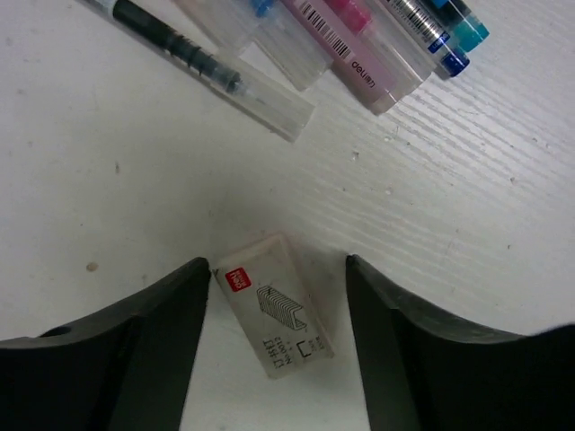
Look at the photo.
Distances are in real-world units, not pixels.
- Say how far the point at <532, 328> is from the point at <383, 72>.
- ~12.8cm
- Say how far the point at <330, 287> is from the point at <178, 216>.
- ~7.2cm
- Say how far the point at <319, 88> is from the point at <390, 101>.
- ~2.8cm
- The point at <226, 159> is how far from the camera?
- ~14.6cm
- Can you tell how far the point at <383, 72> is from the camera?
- ~13.2cm
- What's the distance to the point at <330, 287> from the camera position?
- ~15.4cm
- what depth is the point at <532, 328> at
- ~15.5cm
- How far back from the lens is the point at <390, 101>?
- ~13.5cm
